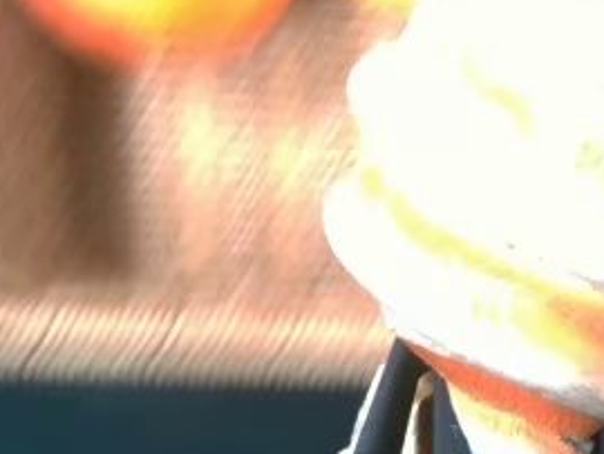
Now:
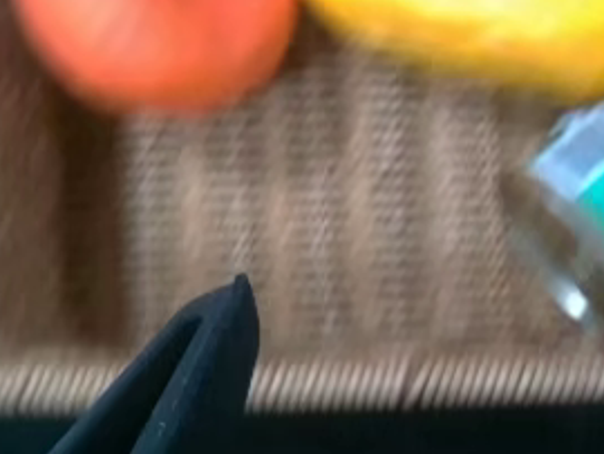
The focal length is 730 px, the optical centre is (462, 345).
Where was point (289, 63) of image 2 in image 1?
out of view
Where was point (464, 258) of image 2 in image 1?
hidden
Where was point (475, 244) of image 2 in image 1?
hidden
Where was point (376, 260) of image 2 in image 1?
hidden
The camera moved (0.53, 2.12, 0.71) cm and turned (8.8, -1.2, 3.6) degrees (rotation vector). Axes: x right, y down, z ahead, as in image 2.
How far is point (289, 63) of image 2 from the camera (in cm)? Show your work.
Same point in image 1: out of view, so can't triangulate
Estimated depth ≈ 24.8 cm
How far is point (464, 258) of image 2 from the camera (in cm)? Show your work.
Same point in image 1: hidden, so can't triangulate
Estimated depth ≈ 24.7 cm
